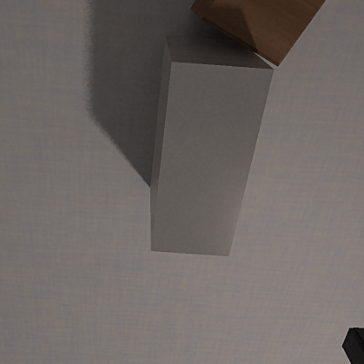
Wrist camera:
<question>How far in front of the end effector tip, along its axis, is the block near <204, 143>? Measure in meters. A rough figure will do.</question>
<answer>0.06 m</answer>
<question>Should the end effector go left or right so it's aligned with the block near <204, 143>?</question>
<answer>right</answer>
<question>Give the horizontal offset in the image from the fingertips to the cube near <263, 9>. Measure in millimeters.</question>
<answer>42 mm to the right</answer>
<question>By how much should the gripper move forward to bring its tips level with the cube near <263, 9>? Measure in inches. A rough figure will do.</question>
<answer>3 in</answer>
